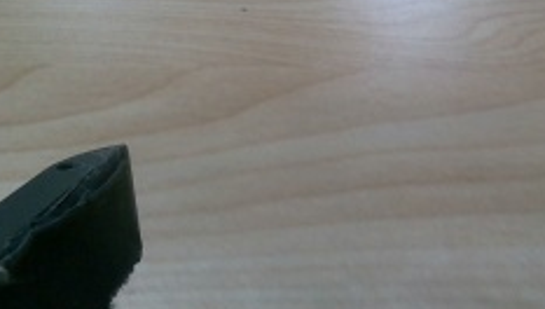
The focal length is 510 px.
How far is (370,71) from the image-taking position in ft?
0.530

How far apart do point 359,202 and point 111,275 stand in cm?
7.0

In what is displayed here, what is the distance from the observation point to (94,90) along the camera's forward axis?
0.174 meters

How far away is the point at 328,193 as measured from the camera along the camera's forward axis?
13.8 cm

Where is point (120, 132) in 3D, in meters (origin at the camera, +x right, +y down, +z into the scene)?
(-0.045, -0.007, 0.161)

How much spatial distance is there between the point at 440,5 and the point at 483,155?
0.217 feet

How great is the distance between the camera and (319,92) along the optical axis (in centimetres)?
15.9

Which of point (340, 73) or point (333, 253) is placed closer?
point (333, 253)

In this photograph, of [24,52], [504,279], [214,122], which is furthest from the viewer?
[24,52]

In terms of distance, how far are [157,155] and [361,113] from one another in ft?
0.200

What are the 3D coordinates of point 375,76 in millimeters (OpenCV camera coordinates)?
(33, -25, 160)

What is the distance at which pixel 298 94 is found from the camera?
6.30 inches

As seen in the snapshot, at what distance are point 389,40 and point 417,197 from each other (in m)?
0.061

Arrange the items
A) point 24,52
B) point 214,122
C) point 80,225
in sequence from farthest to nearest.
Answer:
1. point 24,52
2. point 214,122
3. point 80,225

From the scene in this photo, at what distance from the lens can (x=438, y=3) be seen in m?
0.176

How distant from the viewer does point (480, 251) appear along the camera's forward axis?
0.122m

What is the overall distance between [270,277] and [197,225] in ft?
0.081

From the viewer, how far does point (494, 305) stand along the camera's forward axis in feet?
0.374

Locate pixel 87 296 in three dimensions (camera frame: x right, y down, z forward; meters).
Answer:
(-0.026, 0.020, 0.078)

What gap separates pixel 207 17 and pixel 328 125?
2.66 inches

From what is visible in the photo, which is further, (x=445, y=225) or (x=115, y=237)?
(x=445, y=225)

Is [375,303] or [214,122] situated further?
[214,122]

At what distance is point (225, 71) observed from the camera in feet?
0.559
